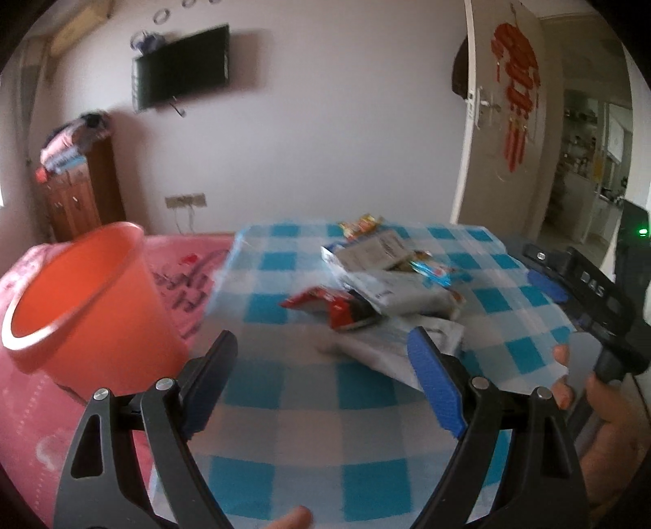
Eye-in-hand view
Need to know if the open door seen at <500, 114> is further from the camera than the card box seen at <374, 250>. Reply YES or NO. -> YES
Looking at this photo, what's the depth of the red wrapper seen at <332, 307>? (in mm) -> Close to 274mm.
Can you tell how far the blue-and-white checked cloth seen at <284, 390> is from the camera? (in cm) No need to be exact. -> Maybe 23cm.
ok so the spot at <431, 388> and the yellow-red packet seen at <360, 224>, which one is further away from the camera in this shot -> The yellow-red packet seen at <360, 224>, it's more distant.
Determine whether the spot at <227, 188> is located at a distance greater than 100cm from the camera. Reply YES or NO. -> YES
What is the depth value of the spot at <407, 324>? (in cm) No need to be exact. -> 25cm.
